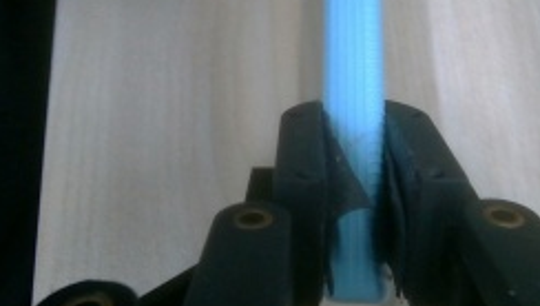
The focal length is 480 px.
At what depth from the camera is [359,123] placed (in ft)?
0.28

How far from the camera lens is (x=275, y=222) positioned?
67 mm

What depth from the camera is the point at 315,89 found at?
13.0 centimetres

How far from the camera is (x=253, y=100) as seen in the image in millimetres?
133

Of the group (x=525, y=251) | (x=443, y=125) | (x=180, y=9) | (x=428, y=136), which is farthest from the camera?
(x=180, y=9)

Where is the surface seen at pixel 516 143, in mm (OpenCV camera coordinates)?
(63, -2, 118)

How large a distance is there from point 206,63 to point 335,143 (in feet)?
0.21

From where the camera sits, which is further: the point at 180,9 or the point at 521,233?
the point at 180,9

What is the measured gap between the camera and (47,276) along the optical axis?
13.6 cm

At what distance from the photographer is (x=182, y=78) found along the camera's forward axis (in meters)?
0.14

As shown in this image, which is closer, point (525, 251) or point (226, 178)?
point (525, 251)

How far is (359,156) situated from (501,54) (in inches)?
2.56

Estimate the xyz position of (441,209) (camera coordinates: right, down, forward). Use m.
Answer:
(0.025, 0.008, 0.070)

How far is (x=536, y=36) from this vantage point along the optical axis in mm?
121

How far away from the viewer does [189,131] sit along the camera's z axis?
135 millimetres

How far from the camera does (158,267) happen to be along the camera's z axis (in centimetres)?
13.0

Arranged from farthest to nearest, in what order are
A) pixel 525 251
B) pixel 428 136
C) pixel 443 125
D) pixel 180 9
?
1. pixel 180 9
2. pixel 443 125
3. pixel 428 136
4. pixel 525 251

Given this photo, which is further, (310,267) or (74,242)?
(74,242)

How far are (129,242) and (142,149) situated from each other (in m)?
0.03

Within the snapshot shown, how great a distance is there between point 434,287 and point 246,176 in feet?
0.21

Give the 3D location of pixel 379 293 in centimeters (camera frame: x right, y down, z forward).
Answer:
(1.9, 2.4, 8.3)

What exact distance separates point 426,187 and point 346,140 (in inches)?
0.77

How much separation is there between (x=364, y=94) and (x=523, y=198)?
5.9cm
